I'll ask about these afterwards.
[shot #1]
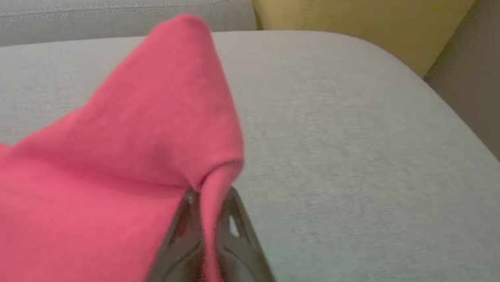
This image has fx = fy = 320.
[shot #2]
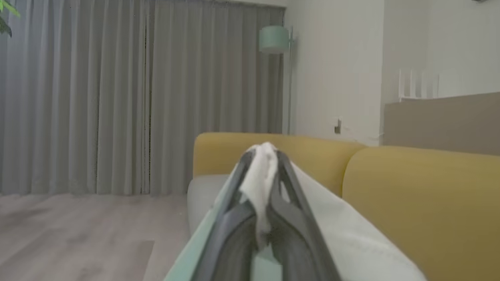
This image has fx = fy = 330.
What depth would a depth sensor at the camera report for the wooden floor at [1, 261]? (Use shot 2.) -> 168.5 centimeters.
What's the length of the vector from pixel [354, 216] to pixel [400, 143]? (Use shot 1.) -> 9.0 centimeters.
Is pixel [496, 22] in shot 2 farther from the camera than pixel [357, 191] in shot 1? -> Yes.
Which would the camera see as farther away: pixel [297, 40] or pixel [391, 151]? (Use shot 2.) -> Pixel [297, 40].
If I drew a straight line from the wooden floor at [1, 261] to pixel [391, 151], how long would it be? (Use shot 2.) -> 195.9 centimeters.
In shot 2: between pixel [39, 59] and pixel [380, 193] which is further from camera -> Pixel [39, 59].
